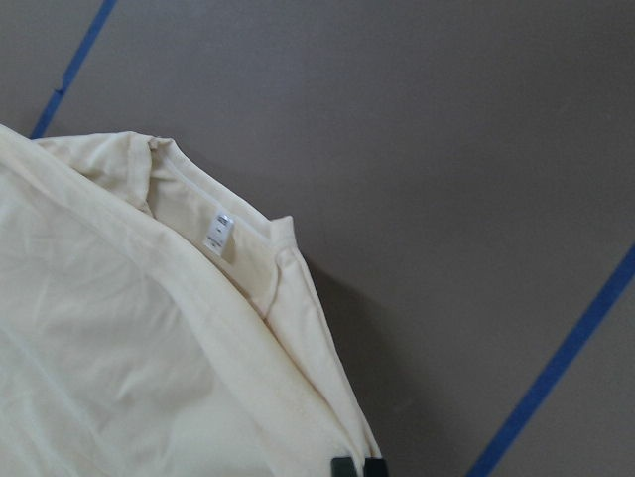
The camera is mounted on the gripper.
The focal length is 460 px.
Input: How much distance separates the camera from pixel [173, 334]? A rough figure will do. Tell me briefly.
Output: 0.31 m or so.
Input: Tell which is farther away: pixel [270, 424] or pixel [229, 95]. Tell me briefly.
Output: Pixel [229, 95] is deeper.
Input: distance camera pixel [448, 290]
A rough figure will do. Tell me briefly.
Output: Looks like 0.29 m.
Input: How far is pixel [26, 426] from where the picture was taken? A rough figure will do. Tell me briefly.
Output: Roughly 0.34 m.
